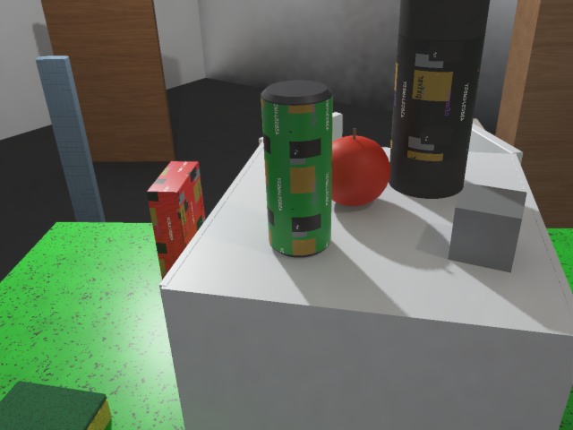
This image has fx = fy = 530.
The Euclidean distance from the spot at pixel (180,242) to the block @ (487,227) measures 41.0 cm.
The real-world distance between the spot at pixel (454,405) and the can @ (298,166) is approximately 21.2 cm.
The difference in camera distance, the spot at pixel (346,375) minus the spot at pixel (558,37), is -138.1 cm.
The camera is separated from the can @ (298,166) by 39.1 cm.
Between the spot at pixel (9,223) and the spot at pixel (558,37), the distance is 251.8 cm.
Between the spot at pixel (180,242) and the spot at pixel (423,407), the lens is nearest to the spot at pixel (423,407).
